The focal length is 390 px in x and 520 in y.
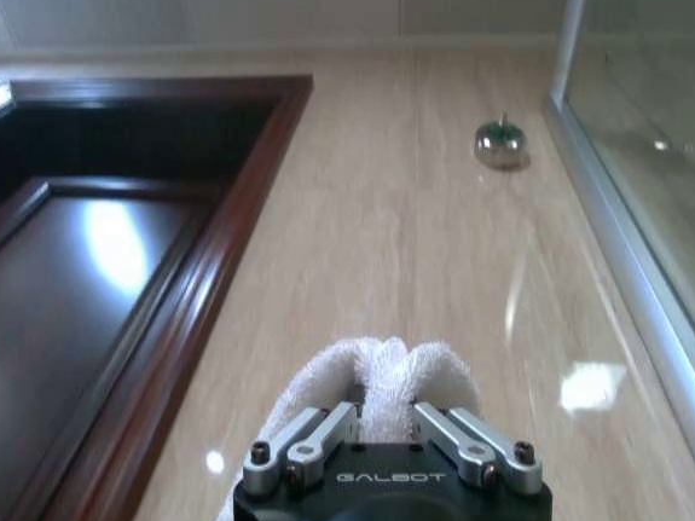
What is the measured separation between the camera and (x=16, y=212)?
0.908 meters

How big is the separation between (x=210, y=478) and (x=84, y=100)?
91.9cm

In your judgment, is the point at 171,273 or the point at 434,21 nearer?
the point at 171,273

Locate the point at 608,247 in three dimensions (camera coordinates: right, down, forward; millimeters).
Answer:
(351, -14, 513)

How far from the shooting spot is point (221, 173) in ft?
3.125

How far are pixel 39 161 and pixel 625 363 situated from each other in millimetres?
1290

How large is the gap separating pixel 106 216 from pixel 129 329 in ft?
1.094

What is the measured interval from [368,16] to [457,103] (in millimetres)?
380

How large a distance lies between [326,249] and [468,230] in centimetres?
21.0

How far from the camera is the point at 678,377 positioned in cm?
37.2

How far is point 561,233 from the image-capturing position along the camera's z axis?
554 mm

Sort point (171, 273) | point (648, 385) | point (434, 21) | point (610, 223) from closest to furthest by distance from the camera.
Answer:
point (648, 385), point (610, 223), point (171, 273), point (434, 21)

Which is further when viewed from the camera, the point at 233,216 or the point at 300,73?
the point at 300,73

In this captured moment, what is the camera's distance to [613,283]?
1.590 feet

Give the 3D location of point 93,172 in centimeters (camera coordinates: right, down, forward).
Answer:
(-66.6, -17.4, 104.7)

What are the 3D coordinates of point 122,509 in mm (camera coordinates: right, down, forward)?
(-195, 163, 342)

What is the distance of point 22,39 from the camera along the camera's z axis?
1.272 metres

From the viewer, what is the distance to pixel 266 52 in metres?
1.141

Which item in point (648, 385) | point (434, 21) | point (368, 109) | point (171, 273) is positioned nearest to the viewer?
point (648, 385)

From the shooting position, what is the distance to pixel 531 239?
549 mm

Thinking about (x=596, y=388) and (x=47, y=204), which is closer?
(x=596, y=388)

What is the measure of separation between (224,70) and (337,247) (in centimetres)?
72.1

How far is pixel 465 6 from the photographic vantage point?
1027 millimetres
